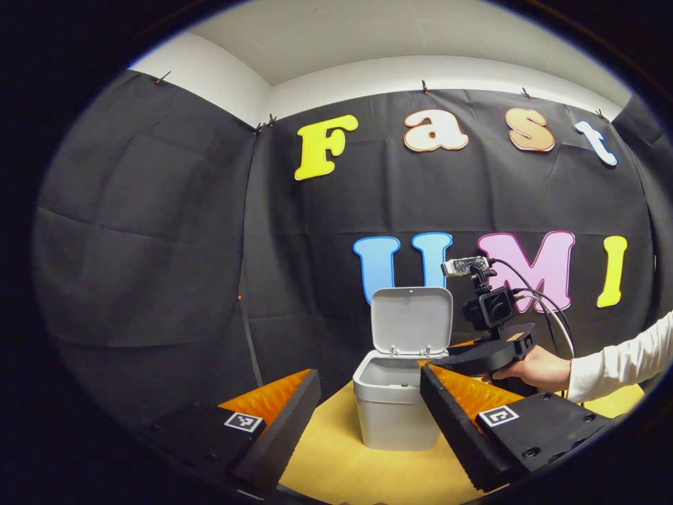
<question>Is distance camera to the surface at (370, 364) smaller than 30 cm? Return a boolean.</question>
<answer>False</answer>
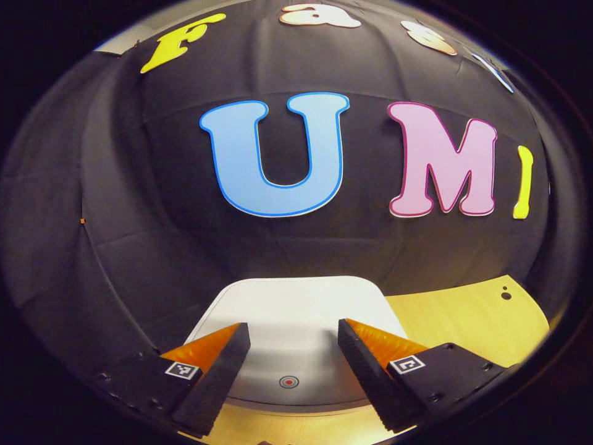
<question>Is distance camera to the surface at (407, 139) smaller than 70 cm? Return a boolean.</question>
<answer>True</answer>
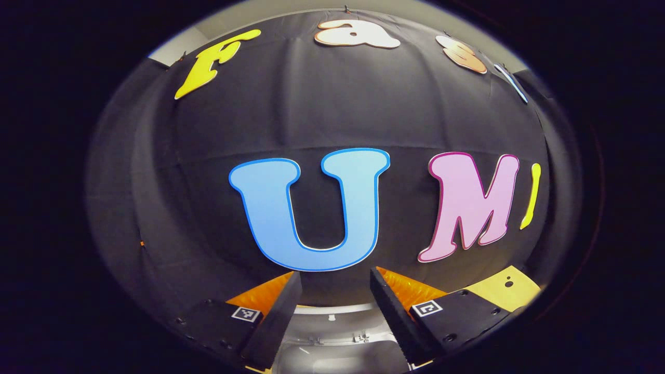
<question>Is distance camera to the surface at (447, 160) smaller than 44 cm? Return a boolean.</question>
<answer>True</answer>
